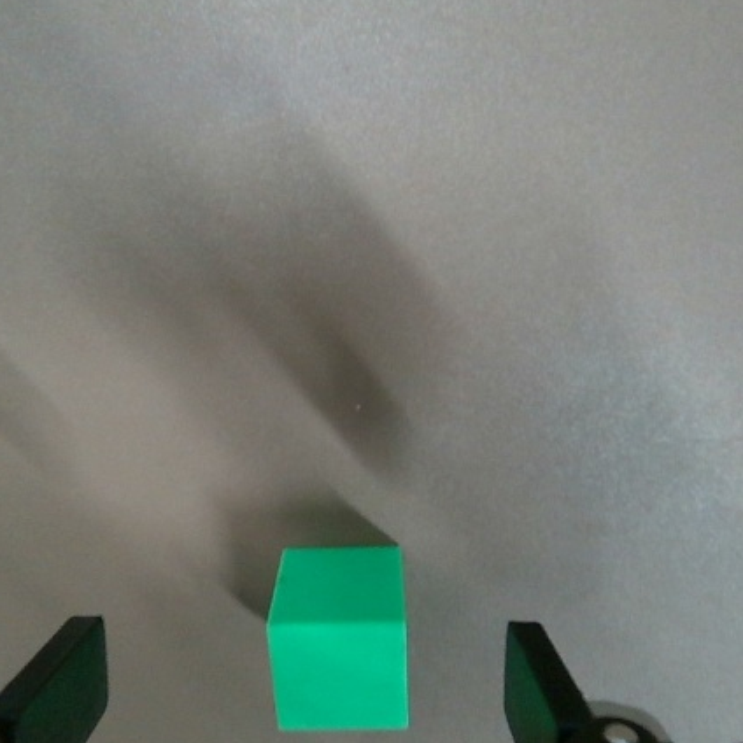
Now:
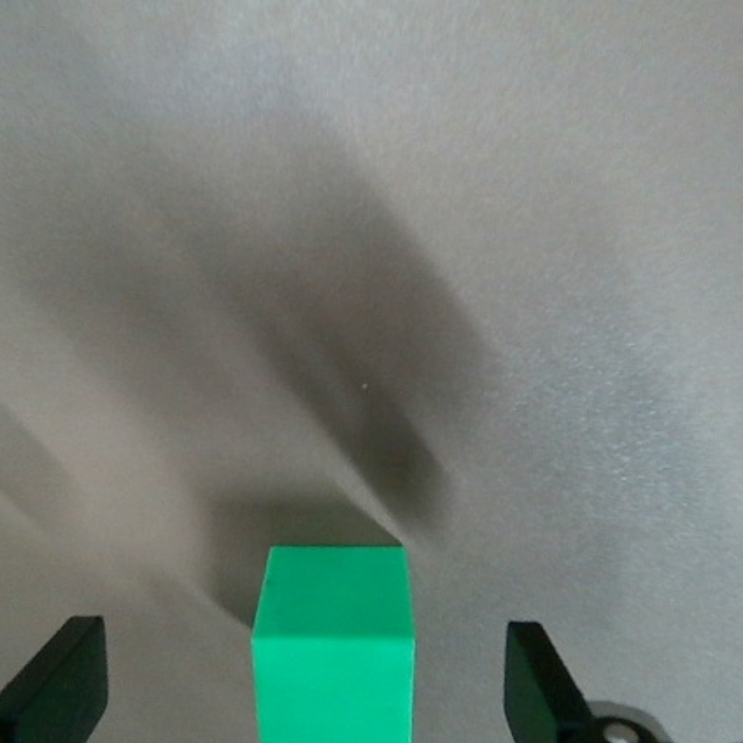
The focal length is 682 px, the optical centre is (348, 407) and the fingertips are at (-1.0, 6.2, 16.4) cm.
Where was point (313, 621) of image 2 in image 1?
[317, 608]
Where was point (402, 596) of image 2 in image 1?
[396, 588]
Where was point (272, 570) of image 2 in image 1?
[284, 568]
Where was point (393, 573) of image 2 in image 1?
[389, 570]
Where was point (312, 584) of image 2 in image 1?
[317, 577]
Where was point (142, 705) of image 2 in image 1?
[167, 682]
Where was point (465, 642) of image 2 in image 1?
[459, 631]
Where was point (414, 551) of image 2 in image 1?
[407, 548]
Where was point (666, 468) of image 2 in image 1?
[635, 469]
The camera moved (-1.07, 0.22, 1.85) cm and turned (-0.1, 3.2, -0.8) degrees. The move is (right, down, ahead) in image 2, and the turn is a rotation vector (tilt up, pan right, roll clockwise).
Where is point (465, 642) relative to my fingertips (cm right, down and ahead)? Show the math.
Same point in image 1: (459, 631)
Lens distortion: small
Without the rotation = (459, 631) rotated by (0.1, -3.2, 0.8) degrees = (417, 629)
Disparity in x = 417 - 465 = -48 px
Pixels from centre = 417 - 348 = 69 px
Depth = (focal length * move right - pixels from centre * move ahead) / disparity = (682 * (-1.07) - 69 * 1.85) / (-48) = (-729.74 - 127.65) / (-48) = -857.39 / (-48) = 17.9 cm
Right of the camera = (x - centre x) * depth / focal length = (465 - 348) * 17.9 / 682 = 3.1 cm
Down from the camera = (y - centre y) * depth / focal length = (642 - 407) * 17.9 / 682 = 6.2 cm
From the fingertips = (right, down, depth) - fingertips = (3.1, 6.2, 17.9) - (-1.0, 6.2, 16.4) = (4.1, 0.0, 1.5) cm
Between the fingers? maybe
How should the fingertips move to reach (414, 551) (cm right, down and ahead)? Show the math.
Same point in image 1: (407, 548)
Lens distortion: small
Without the rotation = (407, 548) rotated by (0.1, -3.2, 0.8) degrees = (367, 547)
Disparity in x = 367 - 414 = -47 px
Pixels from centre = 367 - 348 = 19 px
Depth = (focal length * move right - pixels from centre * move ahead) / disparity = (682 * (-1.07) - 19 * 1.85) / (-47) = (-729.74 - 35.15) / (-47) = -764.89 / (-47) = 16.3 cm
Right of the camera = (x - centre x) * depth / focal length = (414 - 348) * 16.3 / 682 = 1.6 cm
Down from the camera = (y - centre y) * depth / focal length = (551 - 407) * 16.3 / 682 = 3.4 cm
From the fingertips = (right, down, depth) - fingertips = (1.6, 3.4, 16.3) - (-1.0, 6.2, 16.4) = (2.6, -2.8, -0.1) cm
Between the fingers? no
